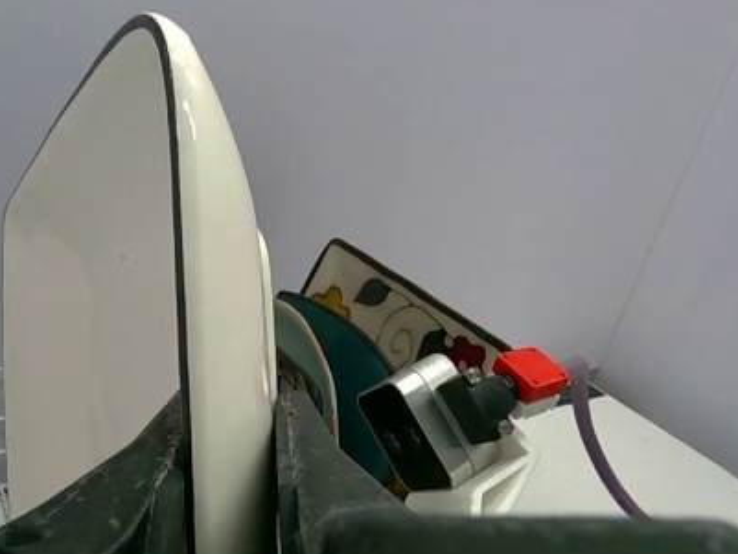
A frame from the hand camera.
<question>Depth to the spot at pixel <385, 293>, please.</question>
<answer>roughly 52.7 cm</answer>
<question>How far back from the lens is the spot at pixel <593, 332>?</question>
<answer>roughly 94.3 cm</answer>
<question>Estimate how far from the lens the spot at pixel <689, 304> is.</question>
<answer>roughly 89.7 cm</answer>
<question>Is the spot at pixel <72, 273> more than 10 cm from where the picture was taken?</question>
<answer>yes</answer>
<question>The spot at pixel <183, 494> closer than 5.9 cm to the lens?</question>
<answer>no</answer>
